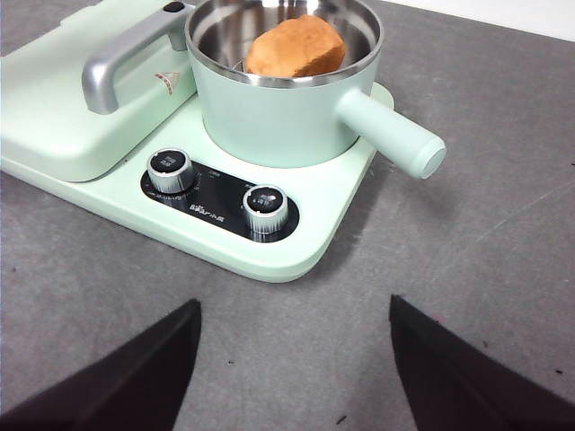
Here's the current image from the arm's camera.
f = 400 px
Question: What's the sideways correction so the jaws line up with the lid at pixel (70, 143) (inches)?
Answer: Left 6.7 in.

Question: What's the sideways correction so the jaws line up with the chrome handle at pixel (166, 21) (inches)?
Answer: Left 4.4 in.

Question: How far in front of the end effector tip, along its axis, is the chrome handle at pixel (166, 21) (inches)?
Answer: 11.3 in.

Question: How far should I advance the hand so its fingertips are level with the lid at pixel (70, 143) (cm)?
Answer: 20.6 cm.

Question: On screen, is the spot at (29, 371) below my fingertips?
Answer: Yes.

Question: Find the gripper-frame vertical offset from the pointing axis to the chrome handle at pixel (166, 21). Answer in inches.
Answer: Up 3.9 in.

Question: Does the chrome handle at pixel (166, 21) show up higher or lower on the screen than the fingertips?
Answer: Higher.

